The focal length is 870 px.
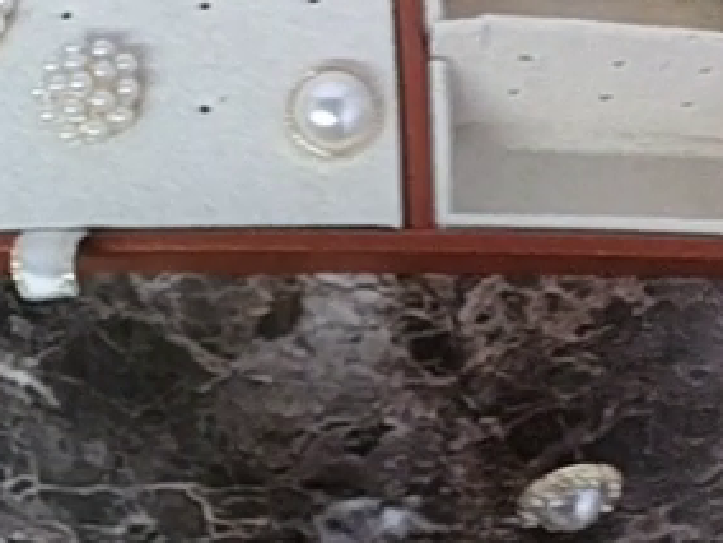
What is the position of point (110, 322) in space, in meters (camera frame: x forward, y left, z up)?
(0.128, 0.038, -0.008)

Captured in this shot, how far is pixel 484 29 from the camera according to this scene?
0.11m

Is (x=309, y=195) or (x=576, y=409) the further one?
(x=576, y=409)

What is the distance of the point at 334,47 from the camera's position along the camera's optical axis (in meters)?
0.11

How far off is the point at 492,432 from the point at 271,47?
6.3cm

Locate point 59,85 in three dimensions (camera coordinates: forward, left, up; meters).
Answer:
(0.102, 0.037, 0.023)

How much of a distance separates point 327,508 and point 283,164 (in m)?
0.05

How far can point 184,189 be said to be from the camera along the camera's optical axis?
10.6 centimetres

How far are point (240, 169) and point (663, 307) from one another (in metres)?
0.07

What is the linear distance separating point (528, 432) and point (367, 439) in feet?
0.08

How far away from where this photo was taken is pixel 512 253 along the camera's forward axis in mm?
109

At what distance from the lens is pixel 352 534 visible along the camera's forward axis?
12.6 centimetres

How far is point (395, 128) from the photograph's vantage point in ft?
0.35

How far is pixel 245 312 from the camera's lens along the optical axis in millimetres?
129

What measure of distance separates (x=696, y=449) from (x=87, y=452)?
0.309 feet

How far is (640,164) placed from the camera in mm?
130

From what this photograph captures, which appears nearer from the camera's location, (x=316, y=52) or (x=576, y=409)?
(x=316, y=52)

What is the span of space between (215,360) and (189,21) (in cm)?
5.0

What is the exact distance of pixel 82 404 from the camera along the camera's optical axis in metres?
0.13

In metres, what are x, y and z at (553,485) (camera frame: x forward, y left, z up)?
(0.117, -0.027, -0.029)
